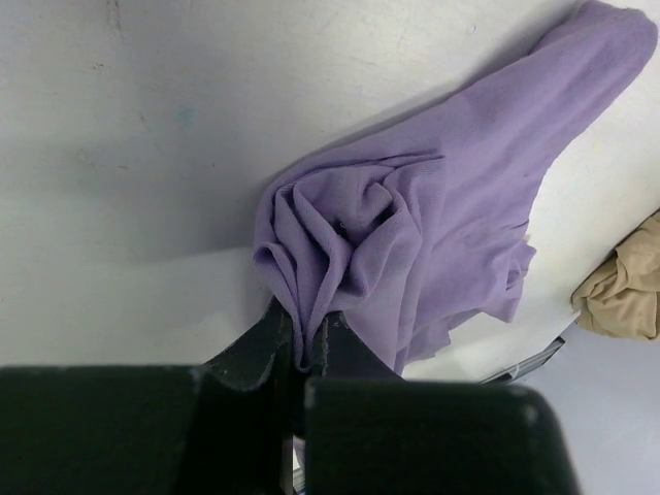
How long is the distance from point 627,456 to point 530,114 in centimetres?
84.0

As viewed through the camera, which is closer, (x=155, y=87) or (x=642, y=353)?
(x=155, y=87)

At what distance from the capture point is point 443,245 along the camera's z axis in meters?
0.22

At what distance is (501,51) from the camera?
0.16m

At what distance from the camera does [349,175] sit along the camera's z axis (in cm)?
14.8

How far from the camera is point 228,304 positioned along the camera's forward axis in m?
0.18

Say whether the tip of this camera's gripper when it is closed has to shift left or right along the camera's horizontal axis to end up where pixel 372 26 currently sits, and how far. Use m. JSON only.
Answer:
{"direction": "right", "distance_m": 0.020}

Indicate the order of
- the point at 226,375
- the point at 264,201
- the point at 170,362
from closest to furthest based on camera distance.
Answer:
the point at 226,375 < the point at 264,201 < the point at 170,362

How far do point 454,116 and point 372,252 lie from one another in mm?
63

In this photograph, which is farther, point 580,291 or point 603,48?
point 580,291

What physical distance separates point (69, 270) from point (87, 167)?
3.7 cm

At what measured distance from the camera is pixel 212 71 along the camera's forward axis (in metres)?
0.11

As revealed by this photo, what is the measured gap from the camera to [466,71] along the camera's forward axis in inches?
6.18

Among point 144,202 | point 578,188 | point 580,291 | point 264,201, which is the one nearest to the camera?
point 144,202

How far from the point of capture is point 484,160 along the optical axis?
179 millimetres

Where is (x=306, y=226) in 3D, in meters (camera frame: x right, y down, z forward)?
(-0.008, -0.008, 0.143)

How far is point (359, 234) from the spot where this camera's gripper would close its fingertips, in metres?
0.03

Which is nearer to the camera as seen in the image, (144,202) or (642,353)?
(144,202)

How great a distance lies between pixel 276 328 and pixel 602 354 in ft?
2.78

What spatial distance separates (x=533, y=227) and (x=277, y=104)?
249 millimetres

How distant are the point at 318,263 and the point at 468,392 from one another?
0.357ft

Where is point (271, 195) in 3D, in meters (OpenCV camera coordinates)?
(-0.020, -0.019, 0.143)

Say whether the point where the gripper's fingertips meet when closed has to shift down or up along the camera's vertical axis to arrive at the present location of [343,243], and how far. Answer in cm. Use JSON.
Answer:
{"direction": "up", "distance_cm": 2.0}

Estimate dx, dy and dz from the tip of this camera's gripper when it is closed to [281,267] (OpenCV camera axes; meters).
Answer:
(-0.010, -0.012, -0.013)

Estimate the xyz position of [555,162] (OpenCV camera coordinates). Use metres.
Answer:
(0.142, -0.055, 0.250)

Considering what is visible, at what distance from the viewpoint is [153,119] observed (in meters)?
0.11

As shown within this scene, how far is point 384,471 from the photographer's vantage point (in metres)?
0.03
